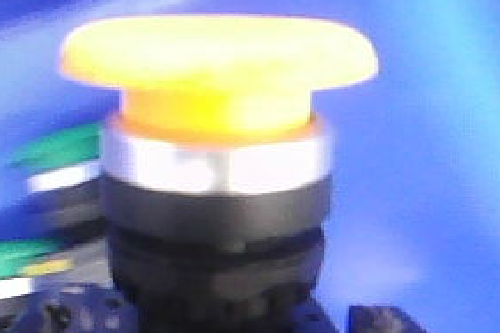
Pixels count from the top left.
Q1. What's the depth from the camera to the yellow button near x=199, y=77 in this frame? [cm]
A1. 9.6

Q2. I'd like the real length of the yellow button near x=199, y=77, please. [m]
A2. 0.035

